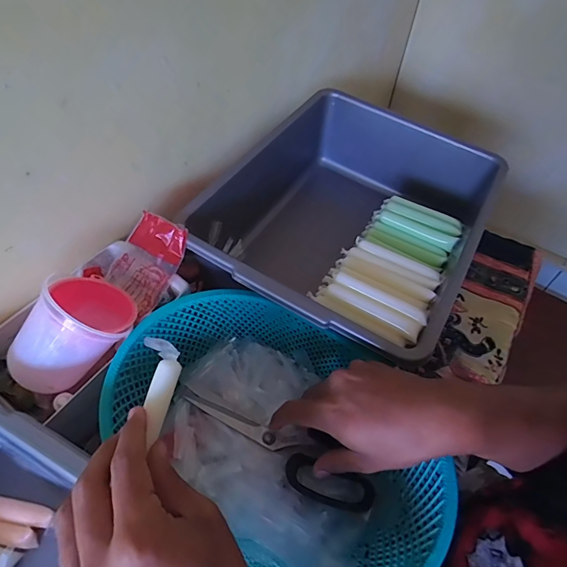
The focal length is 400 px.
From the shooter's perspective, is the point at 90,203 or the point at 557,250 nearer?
the point at 90,203

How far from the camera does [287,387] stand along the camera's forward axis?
42.5cm

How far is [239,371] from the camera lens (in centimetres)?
42.9

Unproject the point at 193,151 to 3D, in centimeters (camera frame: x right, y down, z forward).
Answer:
(-11.4, -16.8, 50.4)

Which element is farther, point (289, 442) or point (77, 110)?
point (289, 442)

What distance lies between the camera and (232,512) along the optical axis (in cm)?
34.4

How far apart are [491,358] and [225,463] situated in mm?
350

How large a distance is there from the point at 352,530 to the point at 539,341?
0.751 meters

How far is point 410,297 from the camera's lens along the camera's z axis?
17.24 inches

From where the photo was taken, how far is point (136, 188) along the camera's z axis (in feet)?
1.484

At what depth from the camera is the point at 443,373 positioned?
48.5 cm

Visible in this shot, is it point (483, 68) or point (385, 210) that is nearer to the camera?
point (385, 210)

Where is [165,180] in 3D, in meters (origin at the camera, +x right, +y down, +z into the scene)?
(-0.144, -0.125, 0.484)

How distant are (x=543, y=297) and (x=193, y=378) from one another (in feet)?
3.136

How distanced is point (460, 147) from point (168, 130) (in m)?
0.404

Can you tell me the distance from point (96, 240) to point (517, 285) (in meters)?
0.566

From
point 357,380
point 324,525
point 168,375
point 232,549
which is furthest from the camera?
point 324,525

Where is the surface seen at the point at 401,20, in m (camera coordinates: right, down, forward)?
(0.246, -0.546, 0.825)

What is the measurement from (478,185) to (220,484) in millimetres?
531

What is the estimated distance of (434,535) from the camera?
0.301 meters

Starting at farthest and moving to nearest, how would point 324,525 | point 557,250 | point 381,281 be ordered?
point 557,250 > point 381,281 > point 324,525

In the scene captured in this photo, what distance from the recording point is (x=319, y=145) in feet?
2.203

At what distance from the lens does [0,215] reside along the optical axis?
34.0 centimetres
